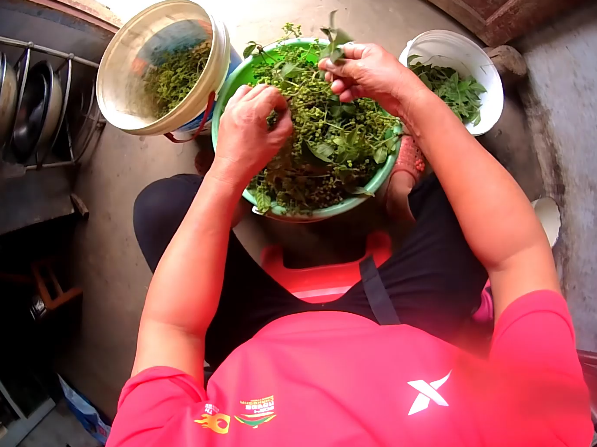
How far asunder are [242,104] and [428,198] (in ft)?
1.002

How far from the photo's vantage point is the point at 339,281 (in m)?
0.528

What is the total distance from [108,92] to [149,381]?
0.584m

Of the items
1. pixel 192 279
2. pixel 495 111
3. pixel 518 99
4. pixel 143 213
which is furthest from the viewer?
pixel 518 99

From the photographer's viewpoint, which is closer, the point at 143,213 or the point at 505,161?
the point at 143,213

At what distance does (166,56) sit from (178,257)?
0.568 meters

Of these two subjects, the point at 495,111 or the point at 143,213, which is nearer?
the point at 143,213

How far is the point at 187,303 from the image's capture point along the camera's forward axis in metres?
0.282

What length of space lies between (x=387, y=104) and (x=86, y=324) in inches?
58.47

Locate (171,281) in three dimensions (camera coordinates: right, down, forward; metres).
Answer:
(-0.148, 0.066, 0.281)

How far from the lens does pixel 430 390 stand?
16.9 cm

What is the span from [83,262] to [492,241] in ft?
4.441

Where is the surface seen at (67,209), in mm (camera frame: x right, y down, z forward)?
(-1013, -77, 844)

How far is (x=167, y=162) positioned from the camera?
0.788 meters

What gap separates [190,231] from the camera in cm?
29.1

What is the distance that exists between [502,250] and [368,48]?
0.272 metres

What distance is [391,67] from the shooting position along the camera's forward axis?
244 millimetres

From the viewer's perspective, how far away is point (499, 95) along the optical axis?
1.387 ft

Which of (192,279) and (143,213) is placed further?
(143,213)

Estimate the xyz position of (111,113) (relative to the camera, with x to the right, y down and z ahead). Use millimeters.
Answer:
(-399, -243, 434)

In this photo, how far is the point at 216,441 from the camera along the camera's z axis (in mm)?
145

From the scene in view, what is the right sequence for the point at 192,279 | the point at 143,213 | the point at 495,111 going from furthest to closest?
the point at 495,111 > the point at 143,213 > the point at 192,279

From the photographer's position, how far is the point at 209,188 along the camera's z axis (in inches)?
11.70
